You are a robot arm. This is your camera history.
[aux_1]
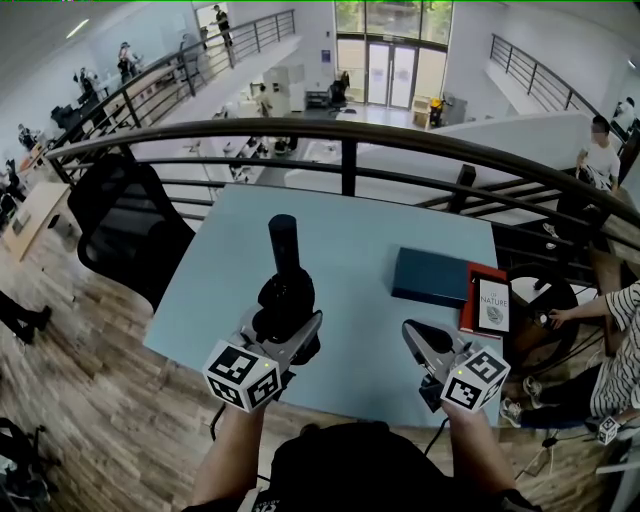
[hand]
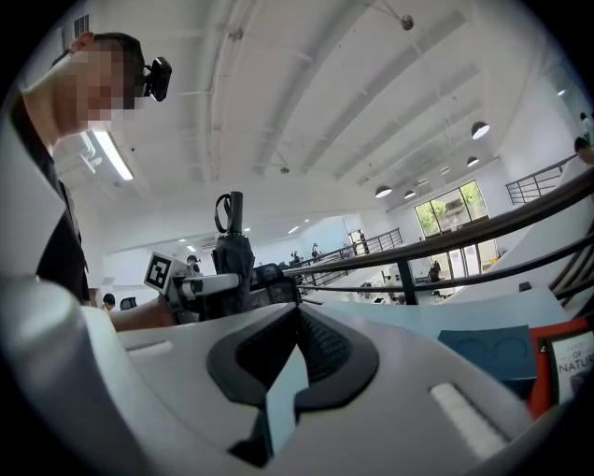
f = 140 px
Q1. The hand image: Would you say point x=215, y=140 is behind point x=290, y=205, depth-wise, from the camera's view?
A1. Nope

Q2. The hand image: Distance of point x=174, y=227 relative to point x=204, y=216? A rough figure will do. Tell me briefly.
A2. Going straight from point x=204, y=216 to point x=174, y=227 covers 0.9 m.

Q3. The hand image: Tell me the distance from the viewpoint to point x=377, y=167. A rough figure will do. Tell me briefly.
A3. Measured from the camera, point x=377, y=167 is 4.4 m away.

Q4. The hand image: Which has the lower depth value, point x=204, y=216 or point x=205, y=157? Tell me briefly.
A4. Weighing point x=204, y=216 against point x=205, y=157 for camera distance, the nearer is point x=205, y=157.

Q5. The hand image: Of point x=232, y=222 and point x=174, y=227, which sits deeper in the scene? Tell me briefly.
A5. Comparing how far point x=232, y=222 and point x=174, y=227 are from the camera, the farther is point x=174, y=227.

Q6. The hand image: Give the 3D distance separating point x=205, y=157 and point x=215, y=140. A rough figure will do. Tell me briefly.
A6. In the real scene, point x=205, y=157 and point x=215, y=140 are separated by 0.6 m, point to point.

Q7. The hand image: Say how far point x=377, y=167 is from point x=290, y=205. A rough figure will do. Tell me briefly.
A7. A string stretched from point x=377, y=167 to point x=290, y=205 would measure 3.5 m.

